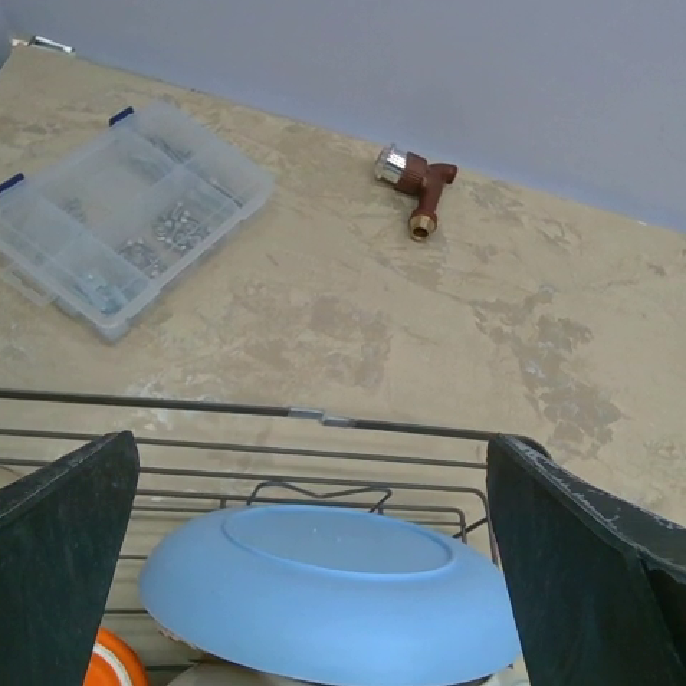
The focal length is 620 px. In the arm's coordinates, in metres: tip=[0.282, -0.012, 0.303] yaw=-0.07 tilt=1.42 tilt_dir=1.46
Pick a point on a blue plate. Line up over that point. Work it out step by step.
Blue plate: pixel (330, 596)
Going straight down, the gripper lands at: (236, 574)
Offset right in the image ≈ 0.037 m
Offset up in the image ≈ -0.009 m
Image right, in the arm's axes = (cos(yaw), sin(yaw)) = (cos(-0.07), sin(-0.07)) = (0.998, -0.070)
Image up, in the arm's axes = (-sin(yaw), cos(yaw)) = (0.070, 0.998)
Move = offset right × image right + offset up × image up = 0.037 × (0.998, -0.070) + (-0.009) × (0.070, 0.998) = (0.036, -0.012) m
Target = tip + move = (0.282, -0.012) + (0.036, -0.012) = (0.318, -0.024) m
Length of the move = √(0.036² + (-0.012)²) = 0.038 m
Already lined up (within 0.02 m)? 0.038 ≥ 0.02, so no
